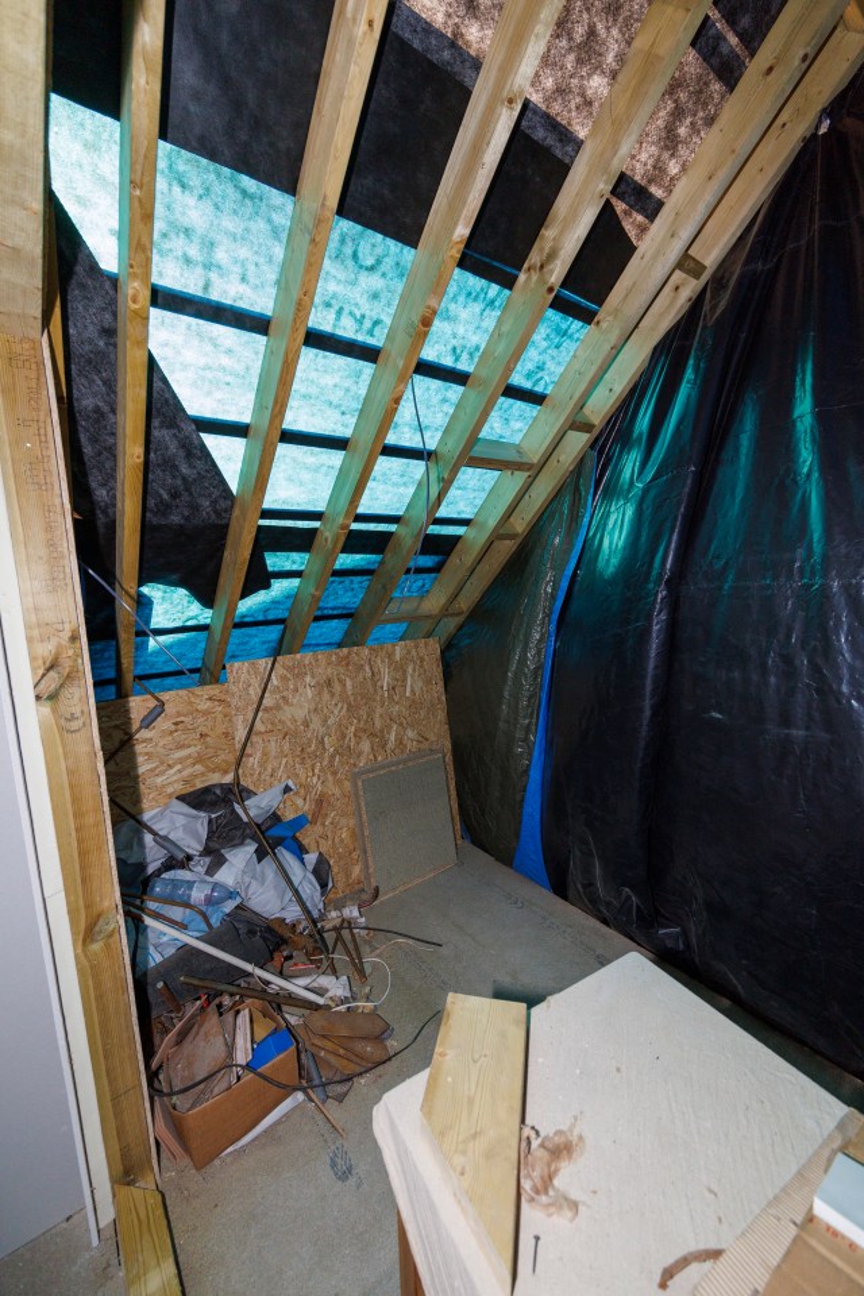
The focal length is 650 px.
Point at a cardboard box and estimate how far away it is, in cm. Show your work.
Location: (234, 1109)
Edge pixels: (186, 1150), (296, 1053)
Size in pixels = √((296 - 186)² + (1150 - 1053)²) = 147 px
True size ≈ 38.2 cm
Depth = focal length · true size / size in pixels = 650 · 38.2 / 147 = 168.9 cm
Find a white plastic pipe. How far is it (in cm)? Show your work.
Location: (235, 961)
Edge pixels: (137, 915), (326, 1003)
Size in pixels = √((326 - 137)² + (1003 - 915)²) = 208 px
True size ≈ 65.3 cm
Depth = focal length · true size / size in pixels = 650 · 65.3 / 208 = 204.1 cm
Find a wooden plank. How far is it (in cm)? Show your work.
Location: (482, 1113)
Edge pixels: (471, 996), (504, 1291)
Size in pixels = √((504 - 471)² + (1291 - 996)²) = 297 px
True size ≈ 42.3 cm
Depth = focal length · true size / size in pixels = 650 · 42.3 / 297 = 92.6 cm
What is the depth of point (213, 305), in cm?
163.4
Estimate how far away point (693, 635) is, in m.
2.037
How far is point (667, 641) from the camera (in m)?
2.114
